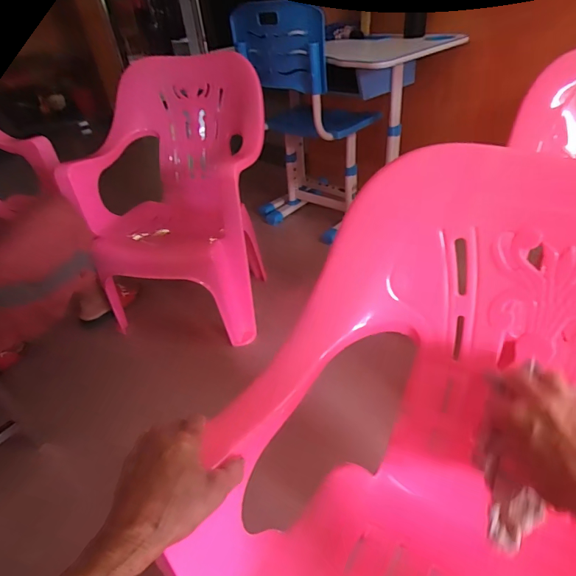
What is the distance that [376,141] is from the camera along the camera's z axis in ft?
4.919

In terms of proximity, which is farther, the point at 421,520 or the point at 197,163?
the point at 197,163

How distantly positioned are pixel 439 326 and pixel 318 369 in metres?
0.147

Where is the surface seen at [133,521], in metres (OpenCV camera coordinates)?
(-0.113, 0.171, 0.303)

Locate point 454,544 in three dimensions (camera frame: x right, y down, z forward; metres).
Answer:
(0.198, 0.307, 0.493)

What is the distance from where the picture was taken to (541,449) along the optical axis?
12.61 inches

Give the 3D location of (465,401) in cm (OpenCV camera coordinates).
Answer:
(20.6, 13.1, 47.9)

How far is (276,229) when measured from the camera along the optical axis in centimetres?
171.2

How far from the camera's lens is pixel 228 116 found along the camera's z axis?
4.128ft

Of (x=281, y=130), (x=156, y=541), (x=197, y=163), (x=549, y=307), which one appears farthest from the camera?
(x=281, y=130)

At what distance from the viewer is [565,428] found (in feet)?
1.068

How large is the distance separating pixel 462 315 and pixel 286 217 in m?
1.382

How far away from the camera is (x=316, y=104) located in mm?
1294

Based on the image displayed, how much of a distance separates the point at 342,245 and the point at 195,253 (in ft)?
4.122

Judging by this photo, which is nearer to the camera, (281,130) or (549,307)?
(549,307)

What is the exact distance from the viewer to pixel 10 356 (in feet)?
3.863

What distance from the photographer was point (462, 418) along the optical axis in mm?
483

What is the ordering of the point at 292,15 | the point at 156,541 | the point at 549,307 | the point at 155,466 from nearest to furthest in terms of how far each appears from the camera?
the point at 156,541
the point at 155,466
the point at 549,307
the point at 292,15

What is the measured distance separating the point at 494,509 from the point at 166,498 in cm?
33.0

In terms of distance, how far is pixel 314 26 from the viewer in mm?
1182

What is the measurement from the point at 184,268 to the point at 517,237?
1360mm

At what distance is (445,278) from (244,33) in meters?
1.269

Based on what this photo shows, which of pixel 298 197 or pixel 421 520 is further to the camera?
pixel 298 197
